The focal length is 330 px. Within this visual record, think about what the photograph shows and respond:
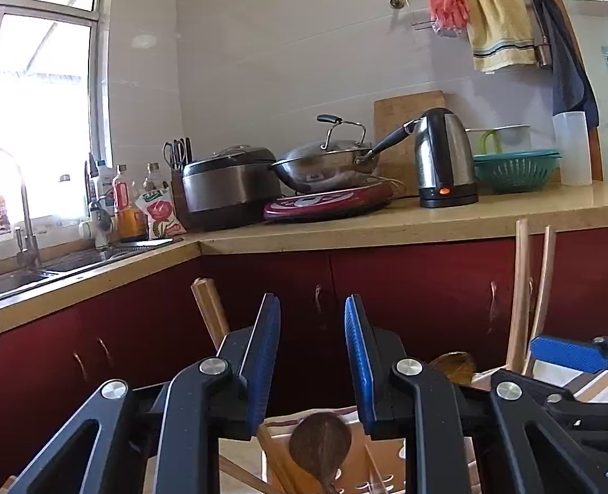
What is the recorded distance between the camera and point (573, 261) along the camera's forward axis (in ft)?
1.49

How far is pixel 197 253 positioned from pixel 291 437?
2.313 feet

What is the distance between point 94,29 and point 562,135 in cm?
190.6

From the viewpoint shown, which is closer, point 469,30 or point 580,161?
point 580,161

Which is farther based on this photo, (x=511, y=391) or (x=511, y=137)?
(x=511, y=137)

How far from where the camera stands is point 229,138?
139.6 centimetres

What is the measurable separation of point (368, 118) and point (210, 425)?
1.18 meters

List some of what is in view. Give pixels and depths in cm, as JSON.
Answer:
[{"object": "dark wooden spoon", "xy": [320, 445], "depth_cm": 15.5}]

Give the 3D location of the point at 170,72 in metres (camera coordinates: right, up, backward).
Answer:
(-0.686, 0.871, -1.399)

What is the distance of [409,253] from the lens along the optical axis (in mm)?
584

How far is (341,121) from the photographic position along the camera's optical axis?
2.596 feet

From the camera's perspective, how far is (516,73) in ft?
2.70

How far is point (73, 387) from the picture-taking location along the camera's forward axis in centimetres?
45.8

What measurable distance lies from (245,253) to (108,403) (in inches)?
27.44

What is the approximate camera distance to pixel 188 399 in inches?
2.65

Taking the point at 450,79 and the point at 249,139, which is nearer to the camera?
the point at 450,79

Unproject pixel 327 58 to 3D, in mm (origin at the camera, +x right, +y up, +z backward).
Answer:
(87, 719, -1108)

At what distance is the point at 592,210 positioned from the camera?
15.88 inches
